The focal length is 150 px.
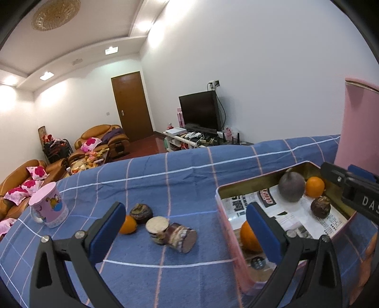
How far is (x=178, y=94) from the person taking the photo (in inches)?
90.12

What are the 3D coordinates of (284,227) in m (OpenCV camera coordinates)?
(0.139, 0.091, 0.153)

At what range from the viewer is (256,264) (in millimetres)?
121

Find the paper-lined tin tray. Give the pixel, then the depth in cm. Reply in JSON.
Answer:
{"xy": [246, 187], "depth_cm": 21.3}

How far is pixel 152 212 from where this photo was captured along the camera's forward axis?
9.53 inches

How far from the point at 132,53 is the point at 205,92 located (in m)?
3.69

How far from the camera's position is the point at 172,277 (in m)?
0.13

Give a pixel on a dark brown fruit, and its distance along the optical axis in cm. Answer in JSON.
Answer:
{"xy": [141, 213], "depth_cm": 21.9}

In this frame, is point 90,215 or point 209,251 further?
point 90,215

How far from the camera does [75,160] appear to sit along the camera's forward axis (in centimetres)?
251.9

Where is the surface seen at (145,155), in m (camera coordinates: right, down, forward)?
(-0.834, -0.141, 2.978)

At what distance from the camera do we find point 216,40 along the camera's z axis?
1.12 metres

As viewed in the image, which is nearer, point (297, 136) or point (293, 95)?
point (293, 95)

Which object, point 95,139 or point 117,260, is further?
point 95,139

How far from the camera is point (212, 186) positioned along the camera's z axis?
25.5 centimetres

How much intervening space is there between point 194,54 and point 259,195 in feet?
6.48

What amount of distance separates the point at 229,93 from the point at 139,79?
136.81 inches

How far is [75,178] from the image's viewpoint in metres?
0.33

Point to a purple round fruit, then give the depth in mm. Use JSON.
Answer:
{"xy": [291, 187], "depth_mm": 173}

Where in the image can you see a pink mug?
(49, 205)

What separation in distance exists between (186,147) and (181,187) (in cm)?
161.3
